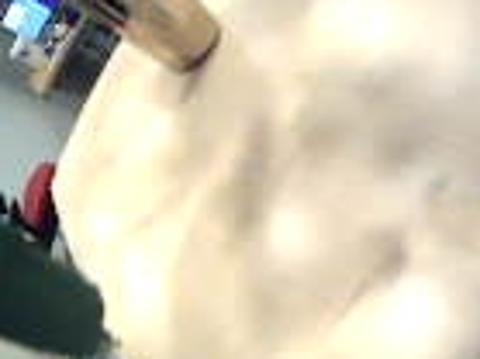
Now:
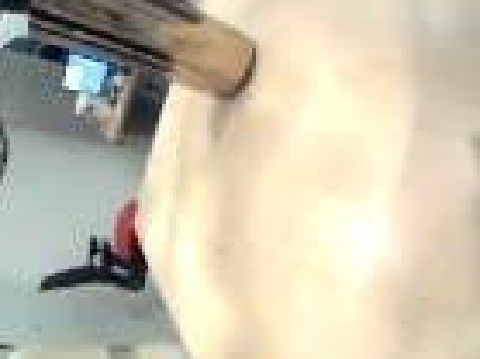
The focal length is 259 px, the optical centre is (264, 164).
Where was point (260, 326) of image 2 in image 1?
[182, 301]
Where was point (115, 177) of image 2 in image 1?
[34, 135]
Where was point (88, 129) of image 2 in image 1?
[16, 77]
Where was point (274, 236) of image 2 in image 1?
[207, 214]
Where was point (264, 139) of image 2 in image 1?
[210, 119]
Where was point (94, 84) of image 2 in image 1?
[34, 29]
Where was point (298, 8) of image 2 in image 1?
[270, 2]
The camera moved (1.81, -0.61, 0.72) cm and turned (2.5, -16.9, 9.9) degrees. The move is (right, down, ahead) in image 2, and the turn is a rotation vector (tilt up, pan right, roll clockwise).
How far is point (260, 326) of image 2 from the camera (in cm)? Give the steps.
Same point in image 1: (182, 301)
Lens distortion: too large to triangulate
Estimated depth ≈ 23.3 cm
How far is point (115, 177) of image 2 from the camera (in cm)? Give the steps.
Same point in image 1: (34, 135)
Lens distortion: too large to triangulate
Estimated depth ≈ 253.7 cm
